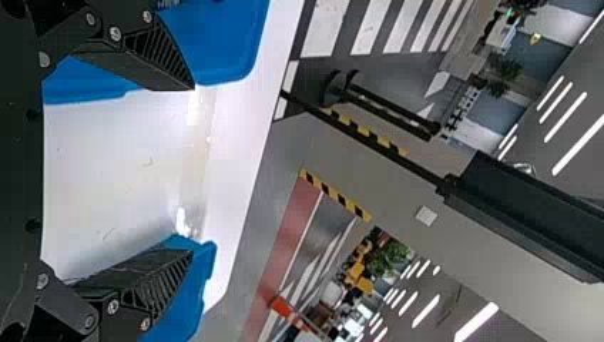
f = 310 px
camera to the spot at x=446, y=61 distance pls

Roughly 6.04 metres.

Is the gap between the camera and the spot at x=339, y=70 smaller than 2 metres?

no

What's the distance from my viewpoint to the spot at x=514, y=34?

Maybe 8.47 metres.

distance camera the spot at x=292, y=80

Maybe 2.05 metres.

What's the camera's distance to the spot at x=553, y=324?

About 2.11 metres.

